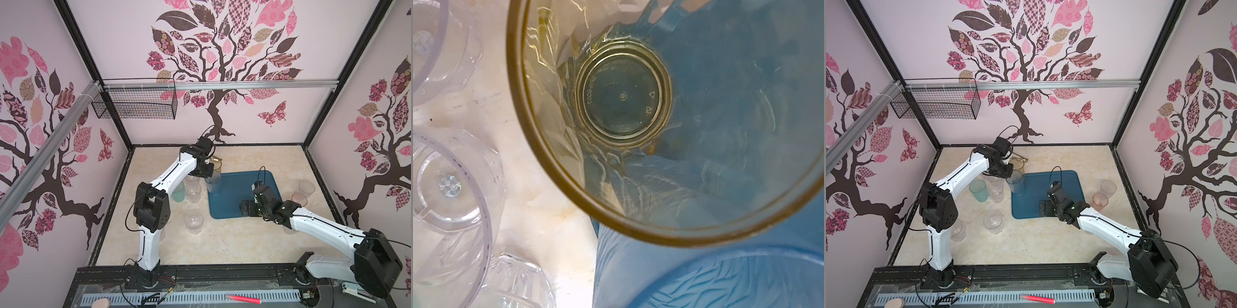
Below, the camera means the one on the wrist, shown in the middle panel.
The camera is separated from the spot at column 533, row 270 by 22.0 cm.
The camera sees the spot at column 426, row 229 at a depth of 20.4 cm.
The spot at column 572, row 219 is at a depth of 22.0 cm.
